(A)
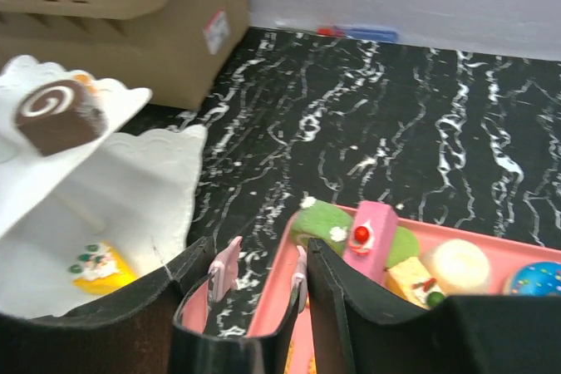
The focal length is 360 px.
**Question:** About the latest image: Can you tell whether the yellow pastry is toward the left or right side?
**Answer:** left

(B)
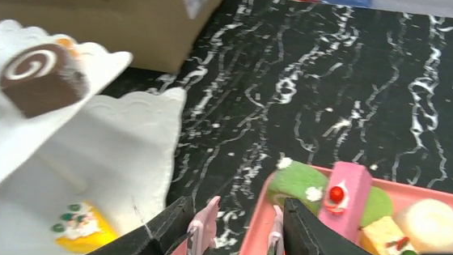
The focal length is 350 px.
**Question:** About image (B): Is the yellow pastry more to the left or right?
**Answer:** left

